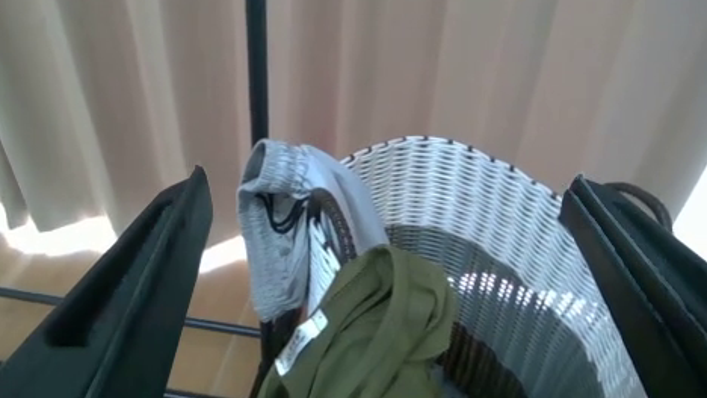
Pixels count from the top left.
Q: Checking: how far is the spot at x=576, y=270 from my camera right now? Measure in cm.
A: roughly 51.3 centimeters
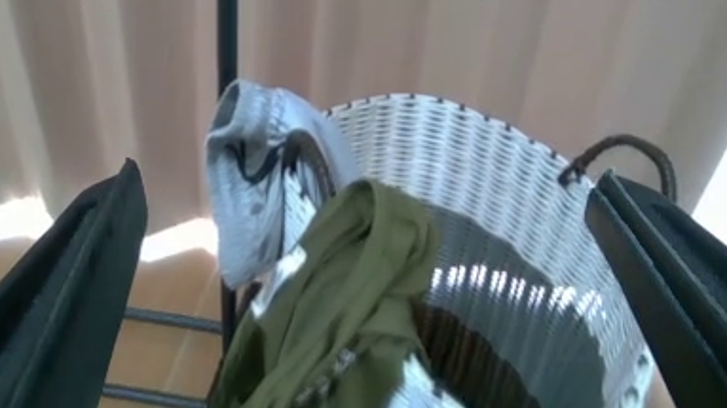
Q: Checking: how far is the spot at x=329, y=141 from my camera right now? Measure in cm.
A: roughly 52.1 centimeters
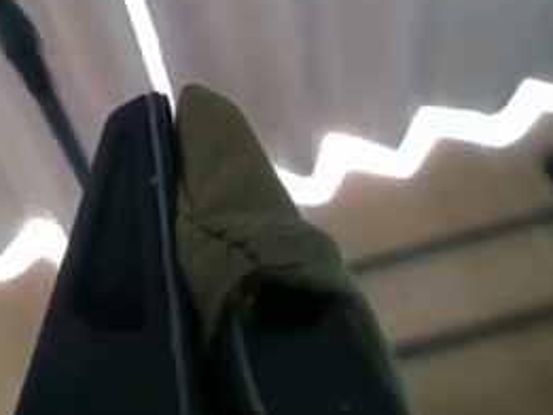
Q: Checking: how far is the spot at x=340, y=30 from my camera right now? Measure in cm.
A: roughly 107.0 centimeters
